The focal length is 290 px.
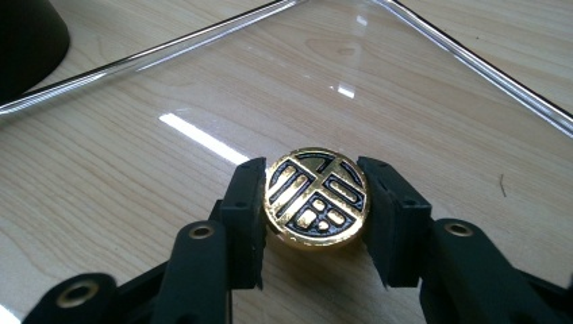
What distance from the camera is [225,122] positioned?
139mm

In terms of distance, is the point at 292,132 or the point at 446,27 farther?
the point at 446,27

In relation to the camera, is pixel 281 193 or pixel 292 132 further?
pixel 292 132

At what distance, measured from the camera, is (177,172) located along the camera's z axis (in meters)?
0.126

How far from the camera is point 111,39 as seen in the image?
0.174m

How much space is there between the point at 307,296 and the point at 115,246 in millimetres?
74

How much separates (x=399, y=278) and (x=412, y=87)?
0.107 m

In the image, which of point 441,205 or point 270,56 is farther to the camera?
point 270,56

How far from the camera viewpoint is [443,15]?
7.00 inches

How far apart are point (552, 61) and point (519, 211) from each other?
0.321ft

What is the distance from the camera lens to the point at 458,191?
11.8 centimetres

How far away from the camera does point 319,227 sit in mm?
80

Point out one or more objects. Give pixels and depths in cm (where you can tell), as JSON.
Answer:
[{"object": "clear tray", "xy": [202, 87]}, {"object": "round gold-and-black coin", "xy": [316, 203], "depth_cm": 8.4}]

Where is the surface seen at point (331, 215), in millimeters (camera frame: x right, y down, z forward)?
(13, 15, 82)

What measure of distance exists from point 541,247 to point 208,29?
192 millimetres

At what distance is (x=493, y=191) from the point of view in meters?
0.118

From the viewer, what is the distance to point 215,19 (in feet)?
0.597

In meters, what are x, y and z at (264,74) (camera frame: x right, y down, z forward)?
(-0.012, -0.046, 0.155)
